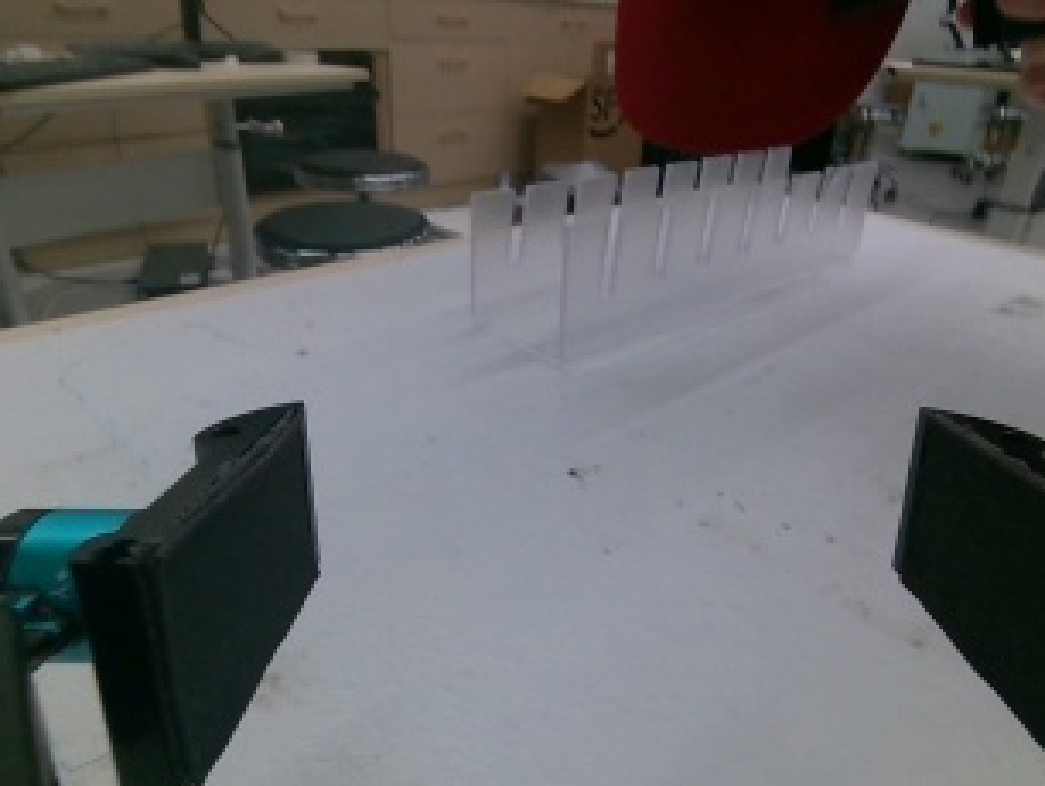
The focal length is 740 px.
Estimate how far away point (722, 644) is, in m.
0.196
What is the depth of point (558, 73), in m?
2.981
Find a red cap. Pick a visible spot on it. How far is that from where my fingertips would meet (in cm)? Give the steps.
Where the fingertips would meet: at (599, 452), depth ≈ 11.2 cm
Red cap: at (746, 73), depth ≈ 36.1 cm
Forward = object depth - fingertip depth = 36.1 - 11.2 = 24.9 cm
Right of the fingertips ≈ 9.6 cm
Down from the fingertips ≈ -17.1 cm
Distance = √(forward² + right² + down²) = √(24.9² + 9.6² + (-17.1)²) = 31.7 cm
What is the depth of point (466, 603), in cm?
20.5
